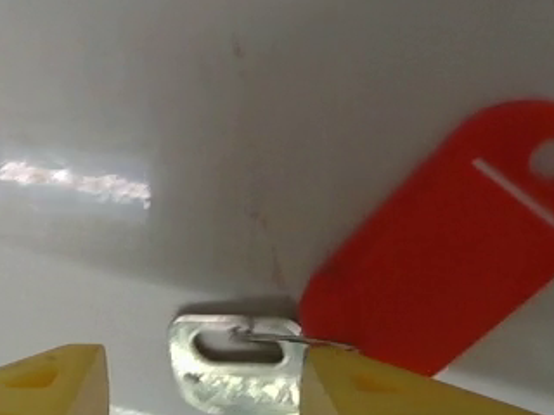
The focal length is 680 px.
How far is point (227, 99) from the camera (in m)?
0.092
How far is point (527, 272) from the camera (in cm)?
8.5
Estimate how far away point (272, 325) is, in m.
0.101
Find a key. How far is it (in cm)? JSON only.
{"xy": [236, 363], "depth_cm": 10.6}
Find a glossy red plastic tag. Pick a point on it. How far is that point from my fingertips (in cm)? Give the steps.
Where the fingertips would meet: at (205, 377), depth ≈ 9.4 cm
Glossy red plastic tag: at (520, 191), depth ≈ 8.2 cm
Ahead = object depth - fingertip depth = 8.2 - 9.4 = -1.2 cm
Right of the fingertips ≈ 3.8 cm
Down from the fingertips ≈ -2.7 cm
Distance = √(ahead² + right² + down²) = √((-1.2)² + 3.8² + (-2.7)²) = 4.8 cm
